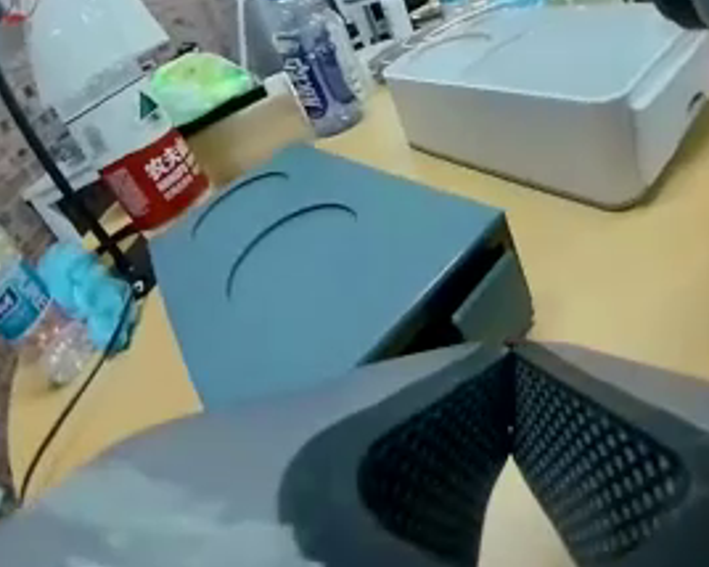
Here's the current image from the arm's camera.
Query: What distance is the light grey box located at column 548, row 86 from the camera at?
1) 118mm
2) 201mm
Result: 2
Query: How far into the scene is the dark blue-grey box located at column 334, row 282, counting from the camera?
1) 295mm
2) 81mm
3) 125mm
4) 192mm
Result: 4
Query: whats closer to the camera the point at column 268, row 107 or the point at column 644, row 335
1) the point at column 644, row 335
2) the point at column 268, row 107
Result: 1
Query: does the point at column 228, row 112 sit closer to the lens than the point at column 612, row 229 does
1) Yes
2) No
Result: 2
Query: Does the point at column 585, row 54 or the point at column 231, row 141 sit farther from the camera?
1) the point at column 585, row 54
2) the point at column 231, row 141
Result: 2
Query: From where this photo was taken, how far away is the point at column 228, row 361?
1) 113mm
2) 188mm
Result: 2
